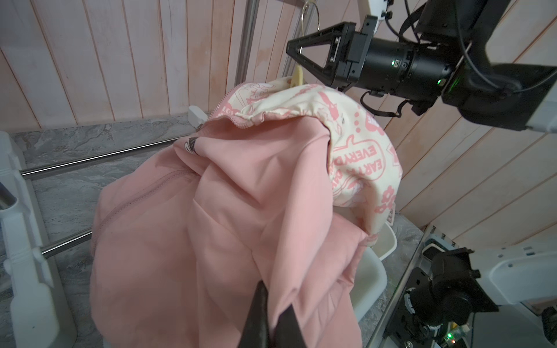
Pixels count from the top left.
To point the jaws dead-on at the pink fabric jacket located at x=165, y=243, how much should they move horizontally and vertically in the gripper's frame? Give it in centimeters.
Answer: left by 11.1cm; down by 5.9cm
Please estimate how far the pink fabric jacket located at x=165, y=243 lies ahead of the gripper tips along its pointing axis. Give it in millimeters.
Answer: 89mm
